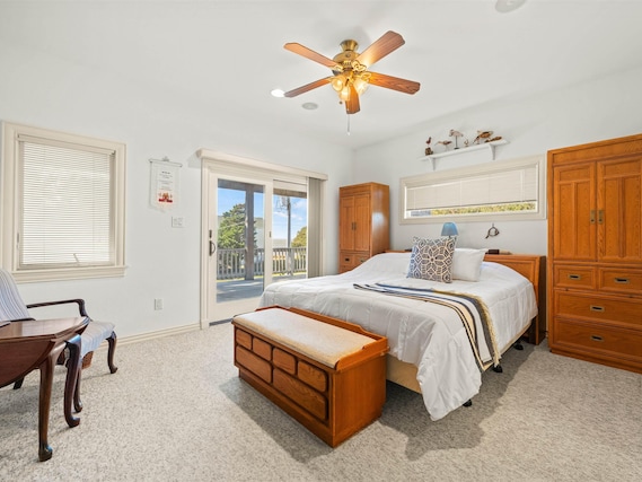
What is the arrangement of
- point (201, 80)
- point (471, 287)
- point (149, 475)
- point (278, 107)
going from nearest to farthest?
point (149, 475)
point (471, 287)
point (201, 80)
point (278, 107)

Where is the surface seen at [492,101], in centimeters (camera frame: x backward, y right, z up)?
(-351, 199, 162)

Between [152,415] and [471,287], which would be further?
[471,287]

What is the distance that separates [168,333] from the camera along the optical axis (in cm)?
354

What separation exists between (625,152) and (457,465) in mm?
2794

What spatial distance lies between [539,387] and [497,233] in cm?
197

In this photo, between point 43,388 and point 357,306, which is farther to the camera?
point 357,306

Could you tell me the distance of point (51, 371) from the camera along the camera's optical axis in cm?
159

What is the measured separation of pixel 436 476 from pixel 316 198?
410 centimetres

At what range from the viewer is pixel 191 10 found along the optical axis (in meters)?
2.23

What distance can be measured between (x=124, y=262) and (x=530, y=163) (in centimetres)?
453

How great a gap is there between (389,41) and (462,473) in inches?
97.2

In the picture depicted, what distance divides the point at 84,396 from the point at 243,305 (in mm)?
2136

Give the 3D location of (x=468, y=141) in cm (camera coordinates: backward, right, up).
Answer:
(-395, 192, 129)

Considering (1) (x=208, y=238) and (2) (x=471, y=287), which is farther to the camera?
(1) (x=208, y=238)

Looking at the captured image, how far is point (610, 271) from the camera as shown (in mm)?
2539

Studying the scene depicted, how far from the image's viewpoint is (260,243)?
4.40 meters

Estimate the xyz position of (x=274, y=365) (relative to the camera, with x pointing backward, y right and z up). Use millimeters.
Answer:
(-2026, -294, -801)

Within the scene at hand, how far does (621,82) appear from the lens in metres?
2.86

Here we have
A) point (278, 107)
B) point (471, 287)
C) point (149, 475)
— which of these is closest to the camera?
point (149, 475)

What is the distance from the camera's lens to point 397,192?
4772 millimetres

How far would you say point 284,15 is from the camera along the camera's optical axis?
2.24 metres

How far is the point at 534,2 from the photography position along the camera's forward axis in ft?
6.64
